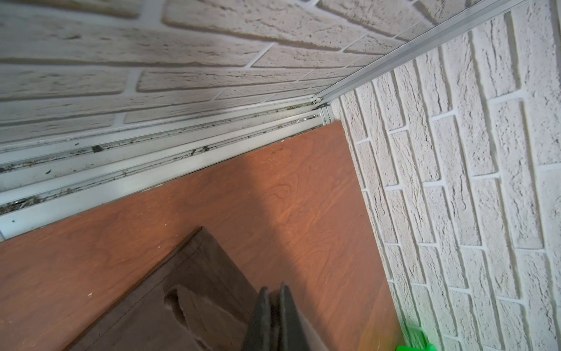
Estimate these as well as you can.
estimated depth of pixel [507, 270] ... 49 cm.
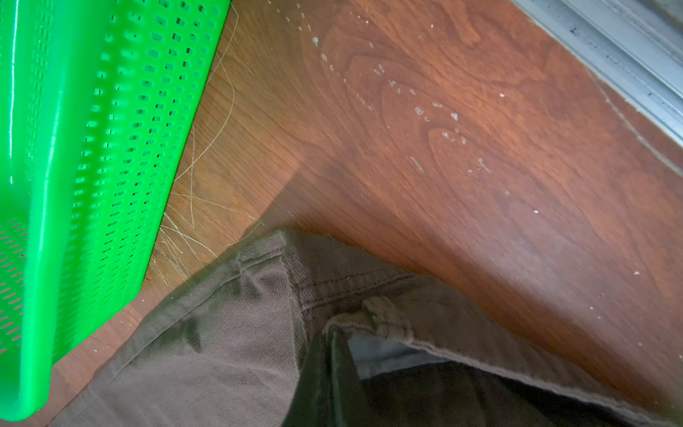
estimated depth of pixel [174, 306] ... 23 cm.
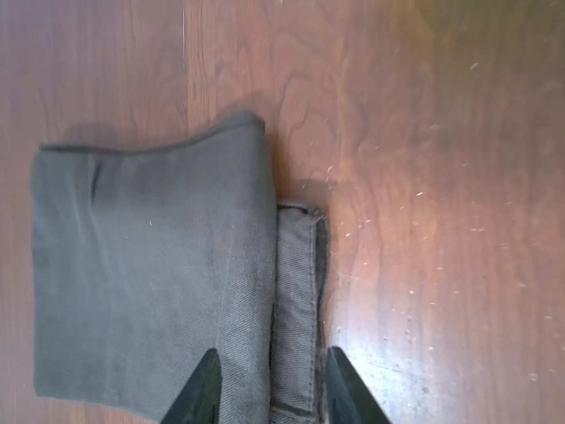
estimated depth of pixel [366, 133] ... 20 cm.
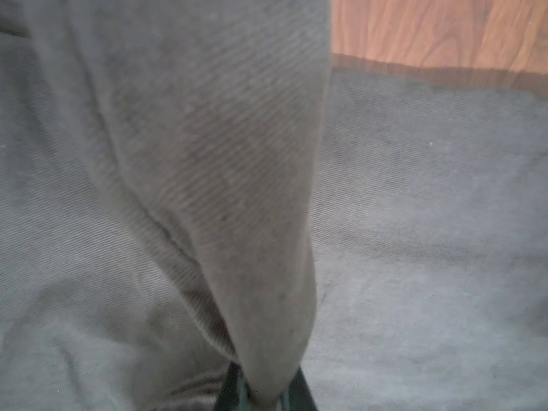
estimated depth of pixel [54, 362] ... 14 cm.
